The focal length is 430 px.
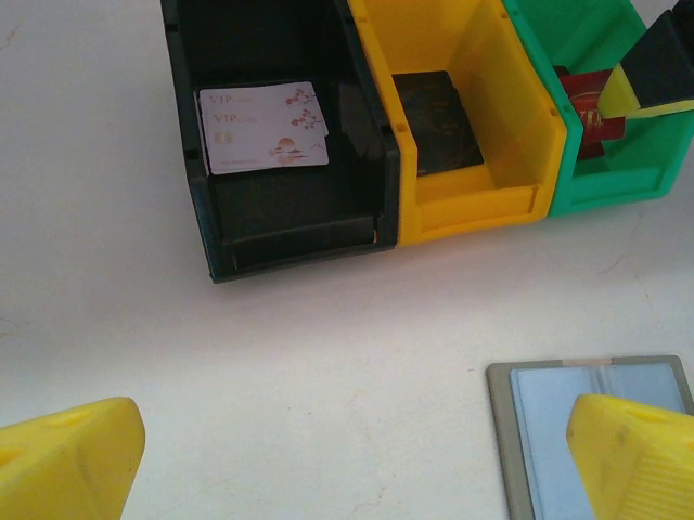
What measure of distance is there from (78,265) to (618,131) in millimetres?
406

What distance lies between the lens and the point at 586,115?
332 millimetres

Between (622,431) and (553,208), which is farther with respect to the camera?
(553,208)

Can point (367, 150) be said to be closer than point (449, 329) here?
Yes

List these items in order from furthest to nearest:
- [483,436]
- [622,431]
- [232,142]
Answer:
[232,142] → [483,436] → [622,431]

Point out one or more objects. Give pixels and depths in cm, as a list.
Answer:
- yellow bin [466,206]: 28.8 cm
- table [271,358]: 27.2 cm
- black bin [282,233]: 25.4 cm

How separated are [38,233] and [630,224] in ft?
1.481

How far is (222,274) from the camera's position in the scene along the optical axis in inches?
9.95

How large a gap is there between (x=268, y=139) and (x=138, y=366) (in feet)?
0.588

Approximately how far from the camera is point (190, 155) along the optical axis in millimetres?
225

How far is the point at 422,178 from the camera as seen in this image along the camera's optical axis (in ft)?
1.103

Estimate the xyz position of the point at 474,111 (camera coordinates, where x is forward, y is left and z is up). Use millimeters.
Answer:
(355, -106, 124)

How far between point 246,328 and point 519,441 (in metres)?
0.192

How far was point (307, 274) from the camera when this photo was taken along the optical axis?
29.6 centimetres

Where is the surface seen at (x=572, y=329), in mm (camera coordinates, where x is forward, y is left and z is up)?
(317, -168, -53)

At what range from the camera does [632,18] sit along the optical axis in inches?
13.37

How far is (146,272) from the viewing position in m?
0.277

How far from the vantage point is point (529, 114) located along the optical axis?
299mm
